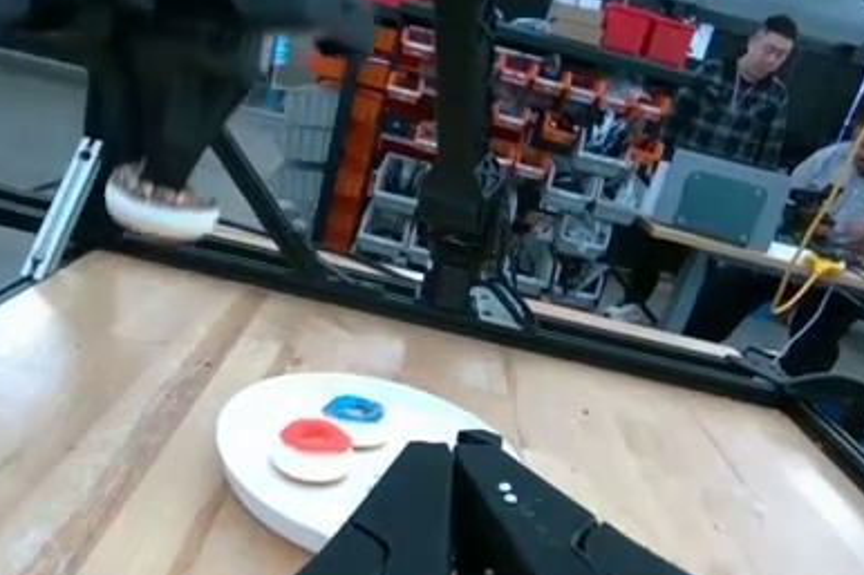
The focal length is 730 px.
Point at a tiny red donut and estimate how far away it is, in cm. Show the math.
Position in the image: (312, 435)
Endpoints: (280, 436), (348, 436)
Span in the image = 348 - 280 = 68 px
Real span ≈ 4.0 cm
Depth = focal length × real span / span in the image = 730 × 4.0 / 68 = 42.9 cm
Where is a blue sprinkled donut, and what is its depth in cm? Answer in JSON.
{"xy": [352, 408], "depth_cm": 48.3}
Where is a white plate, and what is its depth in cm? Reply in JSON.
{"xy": [301, 511], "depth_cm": 38.0}
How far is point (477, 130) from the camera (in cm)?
61.3
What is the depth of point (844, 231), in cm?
205.7
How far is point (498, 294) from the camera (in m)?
0.744
